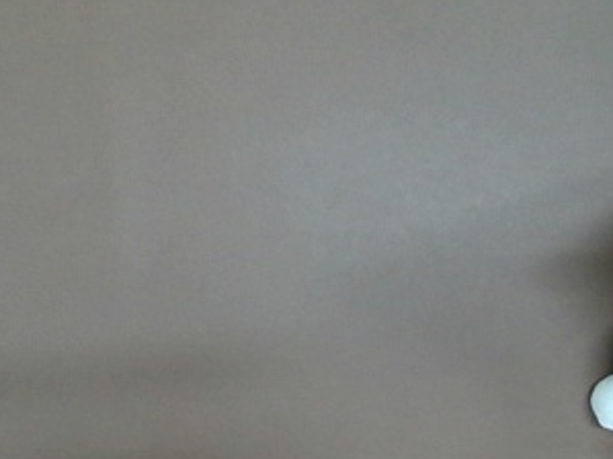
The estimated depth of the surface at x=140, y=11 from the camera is 56.9 centimeters.
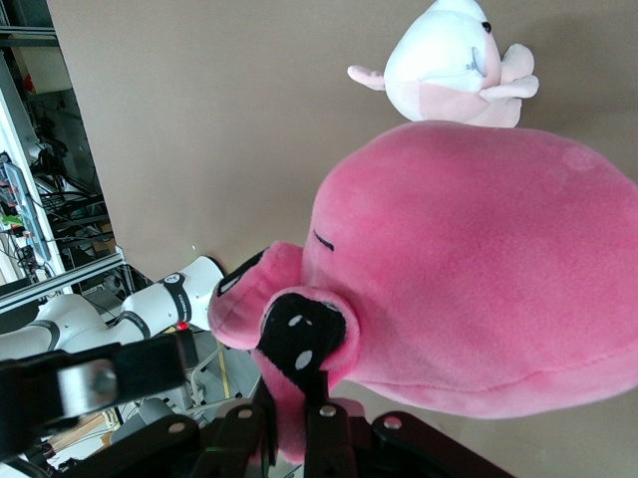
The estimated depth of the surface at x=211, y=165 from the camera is 88.7 centimeters.
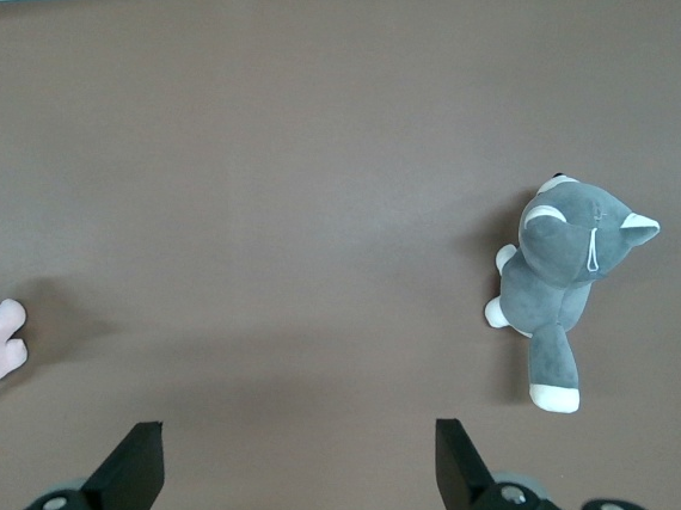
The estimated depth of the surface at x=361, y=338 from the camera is 62.9 centimeters.
